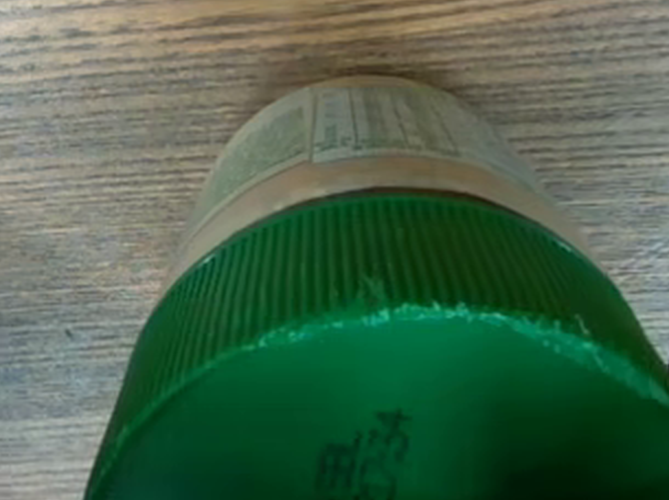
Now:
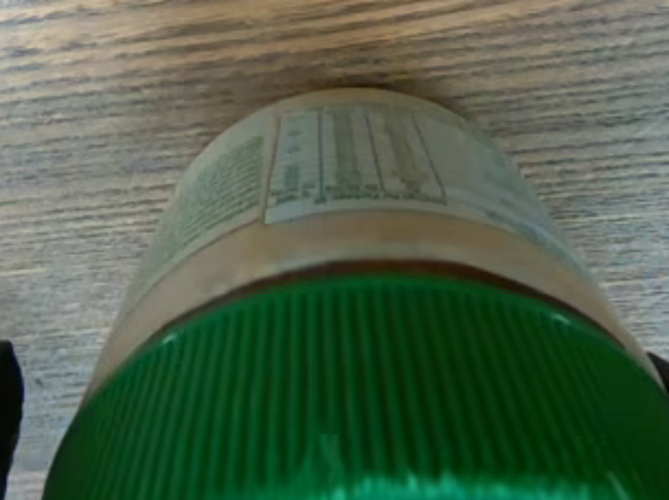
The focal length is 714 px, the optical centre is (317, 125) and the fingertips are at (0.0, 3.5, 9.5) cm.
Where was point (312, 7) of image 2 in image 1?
[329, 5]
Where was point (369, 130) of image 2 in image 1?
[393, 103]
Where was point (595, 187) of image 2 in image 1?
[570, 174]
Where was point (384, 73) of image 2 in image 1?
[390, 65]
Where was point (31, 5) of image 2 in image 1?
out of view
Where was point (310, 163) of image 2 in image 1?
[345, 124]
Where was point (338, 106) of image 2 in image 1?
[365, 86]
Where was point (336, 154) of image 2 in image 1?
[367, 118]
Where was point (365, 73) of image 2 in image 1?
[373, 64]
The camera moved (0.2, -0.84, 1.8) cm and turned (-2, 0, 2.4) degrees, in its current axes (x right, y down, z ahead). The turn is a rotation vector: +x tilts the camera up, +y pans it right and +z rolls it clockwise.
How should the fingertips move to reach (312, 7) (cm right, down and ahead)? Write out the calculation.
Same point in image 1: (329, 5)
Lens distortion: small
Corrected for the turn = (329, 5) rotated by (2, 0, -2.4) degrees = (323, -21)
Shift in y = -21 - 7 = -28 px
Pixels from centre = -21 - 125 = -146 px
Depth = (focal length × move down - pixels from centre × move ahead) / shift = (714 × (-0.84) - (-146) × 1.8) / (-28) = (-599.76 - (-262.8)) / (-28) = -336.96 / (-28) = 12.0 cm
Right of the camera = (x - centre x) × depth / focal length = (312 - 317) × 12.0 / 714 = -0.1 cm
Down from the camera = (y - centre y) × depth / focal length = (7 - 125) × 12.0 / 714 = -2.0 cm
Offset = (right, down, depth) - fingertips = (-0.1, -2.0, 12.0) - (0.0, 3.5, 9.5) = (-0.1, -5.5, 2.5) cm
Between the fingers? no
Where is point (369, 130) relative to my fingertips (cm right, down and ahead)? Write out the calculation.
Same point in image 1: (393, 103)
Lens distortion: small
Corrected for the turn = (393, 103) rotated by (2, 0, -2.4) degrees = (392, 75)
Shift in y = 75 - 130 = -55 px
Pixels from centre = 75 - 125 = -50 px
Depth = (focal length × move down - pixels from centre × move ahead) / shift = (714 × (-0.84) - (-50) × 1.8) / (-55) = (-599.76 - (-90)) / (-55) = -509.76 / (-55) = 9.3 cm
Right of the camera = (x - centre x) × depth / focal length = (369 - 317) × 9.3 / 714 = 0.7 cm
Down from the camera = (y - centre y) × depth / focal length = (130 - 125) × 9.3 / 714 = 0.1 cm
Offset = (right, down, depth) - fingertips = (0.7, 0.1, 9.3) - (0.0, 3.5, 9.5) = (0.7, -3.4, -0.2) cm
Between the fingers? no
